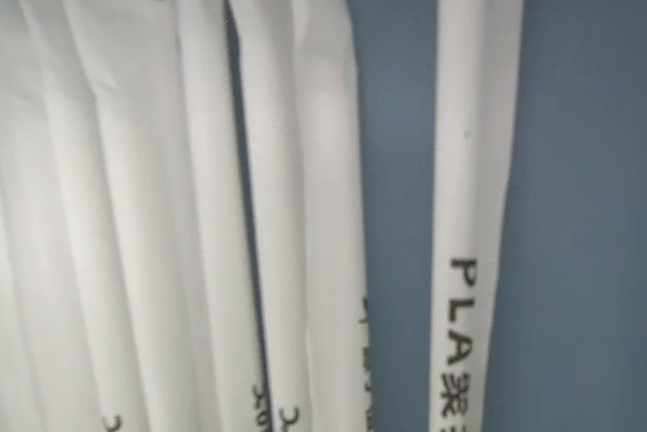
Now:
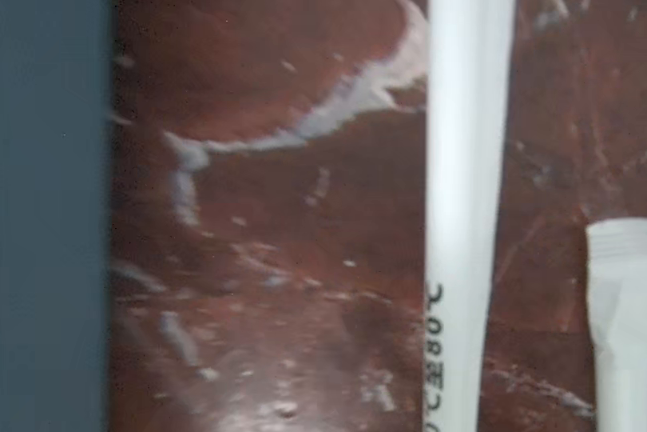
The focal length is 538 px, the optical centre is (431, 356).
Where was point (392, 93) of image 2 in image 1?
out of view
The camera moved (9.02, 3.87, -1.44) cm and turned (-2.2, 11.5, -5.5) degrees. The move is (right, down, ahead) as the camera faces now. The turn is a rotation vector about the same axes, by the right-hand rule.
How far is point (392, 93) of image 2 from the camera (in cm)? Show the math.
Same point in image 1: out of view, so can't triangulate
Depth ≈ 10.2 cm
